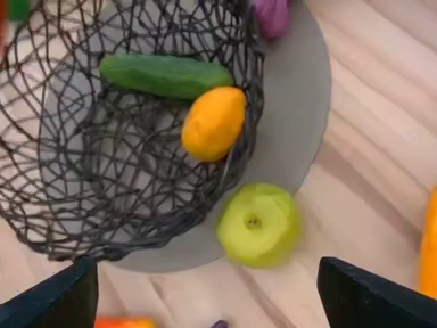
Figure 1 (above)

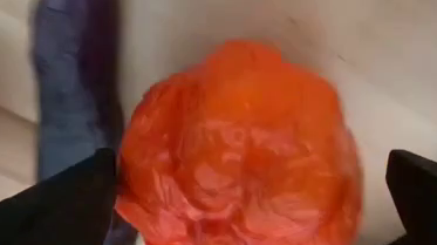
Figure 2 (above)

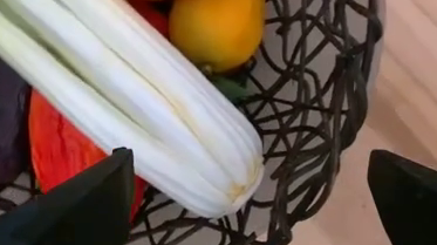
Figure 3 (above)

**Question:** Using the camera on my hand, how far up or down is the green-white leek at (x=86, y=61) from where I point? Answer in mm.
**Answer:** up 11

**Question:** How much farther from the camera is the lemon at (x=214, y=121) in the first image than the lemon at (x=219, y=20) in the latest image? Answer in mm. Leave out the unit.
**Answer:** 129

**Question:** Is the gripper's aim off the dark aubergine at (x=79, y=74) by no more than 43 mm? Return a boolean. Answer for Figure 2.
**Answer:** False

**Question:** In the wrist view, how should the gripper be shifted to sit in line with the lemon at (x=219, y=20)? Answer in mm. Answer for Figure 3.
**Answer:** left 12, then up 25

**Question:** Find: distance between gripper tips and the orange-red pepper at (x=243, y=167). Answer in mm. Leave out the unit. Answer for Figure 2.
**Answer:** 19

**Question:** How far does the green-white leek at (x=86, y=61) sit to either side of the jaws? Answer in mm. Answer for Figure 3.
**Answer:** left 73

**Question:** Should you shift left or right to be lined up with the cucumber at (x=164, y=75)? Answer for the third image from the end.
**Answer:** left

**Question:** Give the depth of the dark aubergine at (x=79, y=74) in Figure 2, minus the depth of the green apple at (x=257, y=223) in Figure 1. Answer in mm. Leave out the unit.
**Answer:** -186

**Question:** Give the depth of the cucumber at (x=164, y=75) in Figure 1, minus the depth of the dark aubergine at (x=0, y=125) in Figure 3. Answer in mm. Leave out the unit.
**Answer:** 177

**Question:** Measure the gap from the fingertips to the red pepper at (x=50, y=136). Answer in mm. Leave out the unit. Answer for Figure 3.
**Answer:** 129

